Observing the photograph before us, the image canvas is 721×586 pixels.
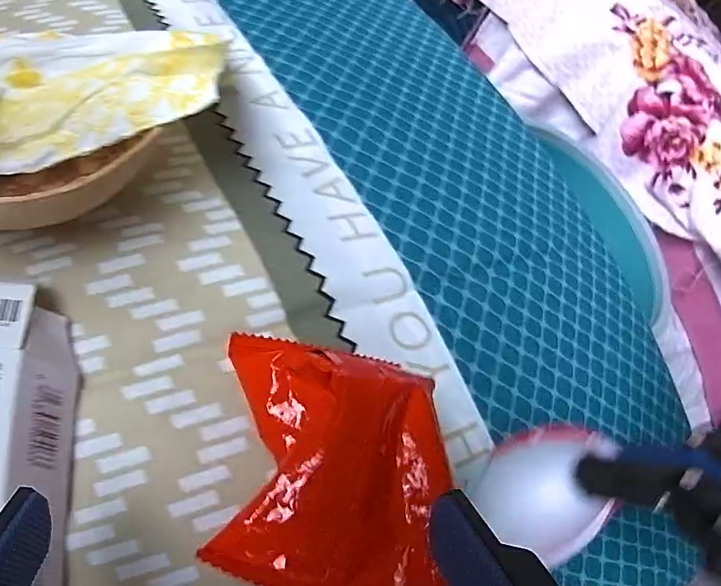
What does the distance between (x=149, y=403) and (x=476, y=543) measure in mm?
113

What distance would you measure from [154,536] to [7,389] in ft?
0.210

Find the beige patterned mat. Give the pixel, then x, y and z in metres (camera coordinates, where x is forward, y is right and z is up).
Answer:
(167, 352), at (0.166, -0.065, -0.020)

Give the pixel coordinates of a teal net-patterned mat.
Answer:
(419, 151)

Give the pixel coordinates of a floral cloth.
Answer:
(628, 25)

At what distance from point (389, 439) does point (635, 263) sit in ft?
1.505

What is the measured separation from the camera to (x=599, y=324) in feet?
0.904

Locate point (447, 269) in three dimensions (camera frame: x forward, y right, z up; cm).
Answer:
(24.1, 4.1, 1.2)

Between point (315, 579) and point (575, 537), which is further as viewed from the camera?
point (575, 537)

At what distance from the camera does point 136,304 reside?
0.553 ft

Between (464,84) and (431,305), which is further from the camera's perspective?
(464,84)

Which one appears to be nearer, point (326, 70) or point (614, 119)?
point (326, 70)

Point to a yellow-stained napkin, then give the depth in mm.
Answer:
[67, 92], 170 mm

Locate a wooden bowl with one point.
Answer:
(25,192)

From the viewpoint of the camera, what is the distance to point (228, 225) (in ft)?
0.660

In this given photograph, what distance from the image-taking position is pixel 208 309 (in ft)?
0.589

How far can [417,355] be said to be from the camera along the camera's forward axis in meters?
0.209

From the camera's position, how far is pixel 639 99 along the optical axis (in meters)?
0.518

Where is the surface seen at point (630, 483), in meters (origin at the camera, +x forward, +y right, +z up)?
(0.162, 0.103, -0.064)

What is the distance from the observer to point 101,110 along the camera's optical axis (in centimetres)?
16.7

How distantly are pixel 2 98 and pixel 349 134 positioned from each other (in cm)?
16.9

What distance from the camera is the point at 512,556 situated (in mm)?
86

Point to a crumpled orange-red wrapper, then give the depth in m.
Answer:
(335, 469), 0.134 m
